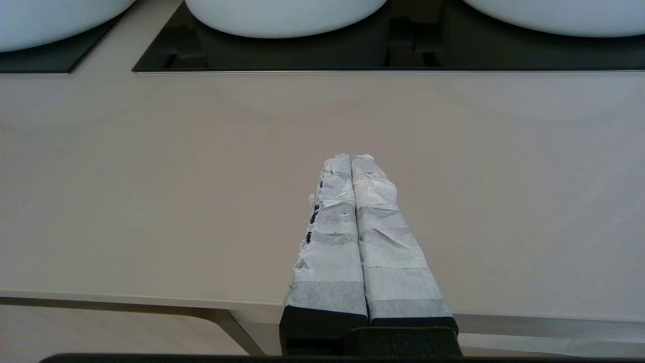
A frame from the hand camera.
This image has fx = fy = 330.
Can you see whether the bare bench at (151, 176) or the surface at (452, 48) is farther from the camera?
the surface at (452, 48)

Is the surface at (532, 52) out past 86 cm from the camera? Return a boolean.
false

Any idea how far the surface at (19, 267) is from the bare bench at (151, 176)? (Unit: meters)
about 0.116 m

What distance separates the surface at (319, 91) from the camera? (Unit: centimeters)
about 36.9 cm

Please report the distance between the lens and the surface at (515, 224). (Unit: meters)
about 0.252 m

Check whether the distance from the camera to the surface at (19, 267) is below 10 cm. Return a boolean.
false

